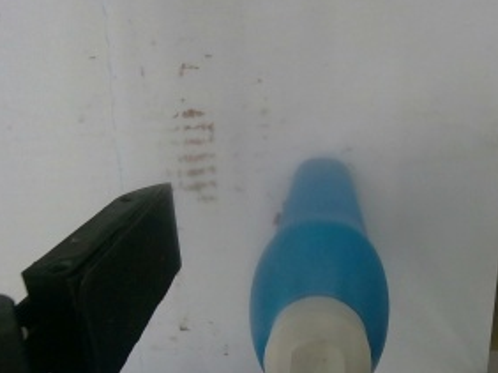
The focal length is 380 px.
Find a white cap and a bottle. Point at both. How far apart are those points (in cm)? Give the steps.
White cap: pixel (316, 356), depth: about 10.4 cm
Bottle: pixel (318, 294), depth: about 12.6 cm
Difference in the image plane: about 1.0 cm
Depth difference = 12.6 - 10.4 = 2.2 cm
Distance = sqrt(difference in the image plane^2 + depth difference^2) = sqrt(1.0^2 + 2.2^2) = 2.4 cm
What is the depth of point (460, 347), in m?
0.32
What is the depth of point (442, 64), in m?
0.28
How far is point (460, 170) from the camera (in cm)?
28.9
